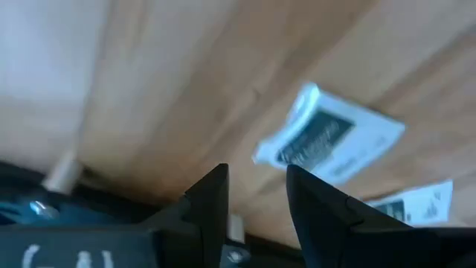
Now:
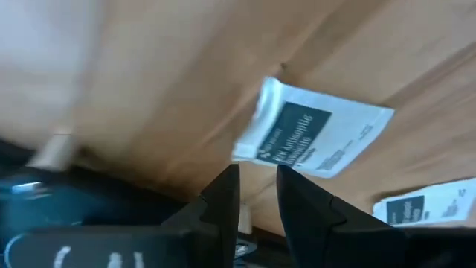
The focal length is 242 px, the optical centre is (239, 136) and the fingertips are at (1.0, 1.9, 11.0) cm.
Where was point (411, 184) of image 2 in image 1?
[391, 189]
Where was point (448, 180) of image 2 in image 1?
[423, 185]
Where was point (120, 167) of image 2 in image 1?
[122, 183]
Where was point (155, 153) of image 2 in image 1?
[155, 169]
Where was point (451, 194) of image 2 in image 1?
[428, 198]
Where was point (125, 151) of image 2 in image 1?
[126, 168]
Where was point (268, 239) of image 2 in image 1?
[264, 246]
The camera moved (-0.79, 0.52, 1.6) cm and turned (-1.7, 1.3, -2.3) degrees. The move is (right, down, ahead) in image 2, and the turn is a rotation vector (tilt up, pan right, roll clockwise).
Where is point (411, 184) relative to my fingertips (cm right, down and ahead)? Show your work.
In image 1: (391, 189)
Lens distortion: small
With the camera's turn undone = (391, 189) rotated by (1.7, -1.3, 2.3) degrees = (380, 187)
Disparity in x = 380 - 411 = -31 px
Pixels from centre = 380 - 239 = 141 px
Depth = (focal length * move right - pixels from centre * move ahead) / disparity = (242 * (-0.79) - 141 * 1.6) / (-31) = (-191.18 - 225.6) / (-31) = -416.78 / (-31) = 13.4 cm
Right of the camera = (x - centre x) * depth / focal length = (411 - 239) * 13.4 / 242 = 9.5 cm
Down from the camera = (y - centre y) * depth / focal length = (184 - 136) * 13.4 / 242 = 2.7 cm
From the fingertips = (right, down, depth) - fingertips = (9.5, 2.7, 13.4) - (1.0, 1.9, 11.0) = (8.5, 0.8, 2.4) cm
Between the fingers? no
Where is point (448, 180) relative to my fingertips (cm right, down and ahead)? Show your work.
In image 1: (423, 185)
Lens distortion: small
With the camera's turn undone = (423, 185) rotated by (1.7, -1.3, 2.3) degrees = (412, 184)
Disparity in x = 412 - 448 = -36 px
Pixels from centre = 412 - 239 = 173 px
Depth = (focal length * move right - pixels from centre * move ahead) / disparity = (242 * (-0.79) - 173 * 1.6) / (-36) = (-191.18 - 276.8) / (-36) = -467.98 / (-36) = 13.0 cm
Right of the camera ≈ 11.4 cm
Down from the camera ≈ 2.4 cm
From the fingertips = (right, down, depth) - fingertips = (11.4, 2.4, 13.0) - (1.0, 1.9, 11.0) = (10.4, 0.5, 2.0) cm
Between the fingers? no
